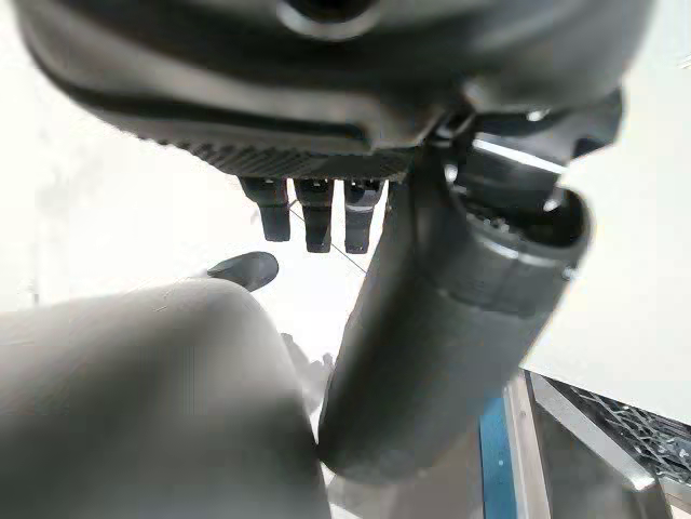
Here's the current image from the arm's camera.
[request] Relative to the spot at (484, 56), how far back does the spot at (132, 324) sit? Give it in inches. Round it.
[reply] 2 in, approximately.
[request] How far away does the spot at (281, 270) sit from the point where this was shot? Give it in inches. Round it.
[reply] Depth: 24 in.
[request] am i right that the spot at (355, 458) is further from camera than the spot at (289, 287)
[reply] no
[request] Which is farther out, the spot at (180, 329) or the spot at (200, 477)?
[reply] The spot at (180, 329) is the more distant one.
